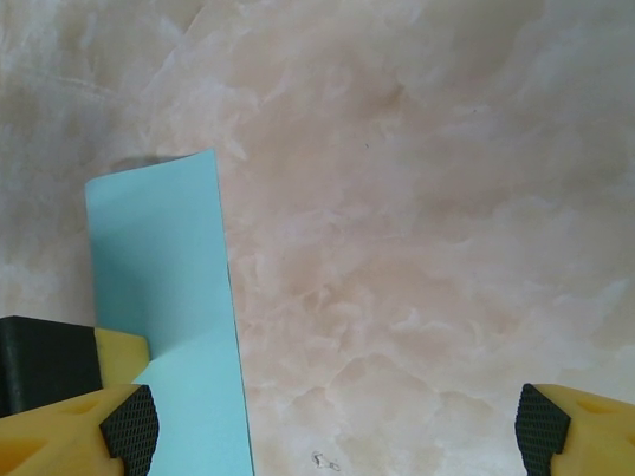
[request] Need the farther of pixel (x=494, y=156) and pixel (x=291, y=196) from the camera.
(a) pixel (x=291, y=196)
(b) pixel (x=494, y=156)
[reply] (a)
[request] From where this photo was taken, how far away is pixel (x=485, y=99)?
(a) 12.4 inches
(b) 6.4 inches
[reply] (b)
[request] I'm trying to tell which is farther from the camera, pixel (x=337, y=268) or pixel (x=202, y=461).
(a) pixel (x=202, y=461)
(b) pixel (x=337, y=268)
[reply] (a)
[request] How far would I have to move to get from pixel (x=485, y=99) to pixel (x=501, y=62) in a straight line?
(a) 1.2 inches
(b) 0.5 inches
[reply] (b)
[request] What's the z-distance of pixel (x=501, y=62) from the camera?
(a) 6.3 inches
(b) 11.9 inches
[reply] (a)
